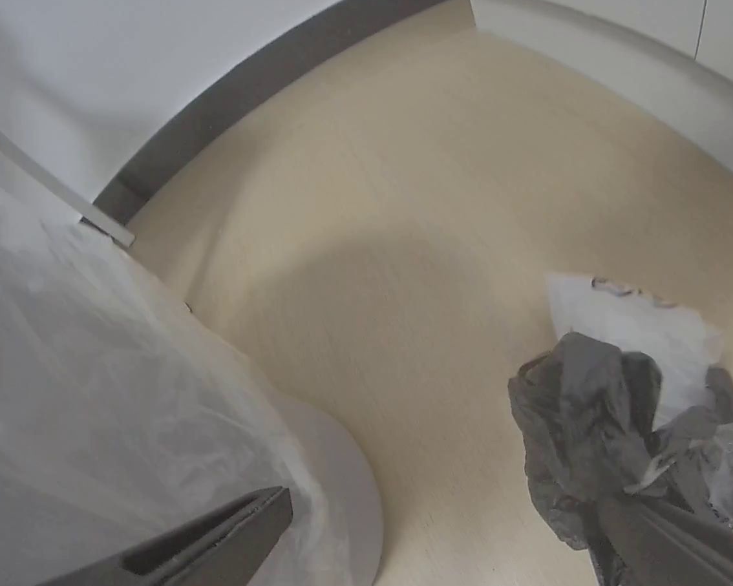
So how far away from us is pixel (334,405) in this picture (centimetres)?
26.0 cm

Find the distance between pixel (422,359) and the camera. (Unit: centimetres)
24.3 cm

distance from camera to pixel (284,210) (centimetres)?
41.4 cm

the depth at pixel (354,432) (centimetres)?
24.1 cm

